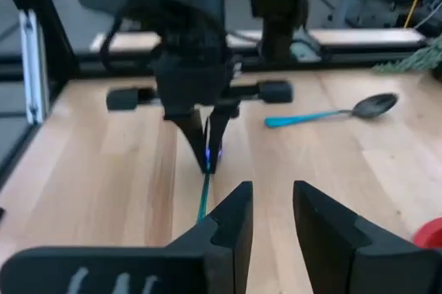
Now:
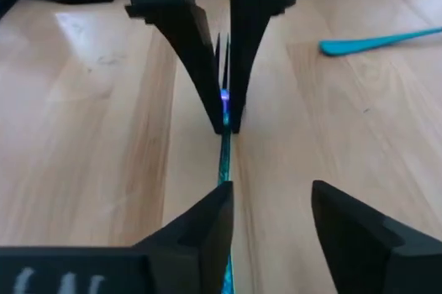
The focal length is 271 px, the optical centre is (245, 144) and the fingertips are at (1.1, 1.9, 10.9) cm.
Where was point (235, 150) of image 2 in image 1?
[212, 184]
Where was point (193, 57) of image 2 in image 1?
[191, 136]
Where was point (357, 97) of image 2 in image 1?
[283, 153]
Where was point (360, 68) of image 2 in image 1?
[287, 135]
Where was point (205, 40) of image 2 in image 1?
[198, 126]
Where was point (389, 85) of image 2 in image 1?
[302, 146]
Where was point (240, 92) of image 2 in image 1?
[215, 150]
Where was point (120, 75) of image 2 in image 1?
[143, 137]
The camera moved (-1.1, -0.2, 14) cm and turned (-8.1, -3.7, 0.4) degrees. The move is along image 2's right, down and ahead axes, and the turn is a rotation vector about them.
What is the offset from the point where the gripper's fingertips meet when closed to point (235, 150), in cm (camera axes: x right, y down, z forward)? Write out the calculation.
In image 1: (212, 184)
Lens distortion: small
Corrected for the turn = (212, 184) rotated by (8.1, 3.7, -0.4) degrees = (230, 145)
Disparity in x = 230 - 235 = -5 px, too small to triangulate
Depth by eye ≈ 16.5 cm
Right of the camera = (x - centre x) * depth / focal length = (235 - 245) * 16.5 / 271 = -0.6 cm
Down from the camera = (y - centre y) * depth / focal length = (150 - 144) * 16.5 / 271 = 0.4 cm
From the fingertips = (right, down, depth) - fingertips = (-0.6, 0.4, 16.5) - (1.1, 1.9, 10.9) = (-1.7, -1.5, 5.6) cm
Would the fingertips close on that exact spot? no
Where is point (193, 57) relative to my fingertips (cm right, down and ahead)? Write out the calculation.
In image 1: (191, 136)
Lens distortion: small
Corrected for the turn = (191, 136) rotated by (8.1, 3.7, -0.4) degrees = (208, 98)
Disparity in y = 98 - 57 = 41 px
Pixels from centre = 98 - 144 = -46 px
Depth = (focal length * move down - pixels from centre * move ahead) / disparity = (271 * (-0.2) - (-46) * 14) / 41 = (-54.2 - (-644)) / 41 = 589.8 / 41 = 14.4 cm
Right of the camera = (x - centre x) * depth / focal length = (193 - 245) * 14.4 / 271 = -2.8 cm
Down from the camera = (y - centre y) * depth / focal length = (57 - 144) * 14.4 / 271 = -4.6 cm
From the fingertips = (right, down, depth) - fingertips = (-2.8, -4.6, 14.4) - (1.1, 1.9, 10.9) = (-3.9, -6.5, 3.5) cm
Would the fingertips close on that exact spot? no
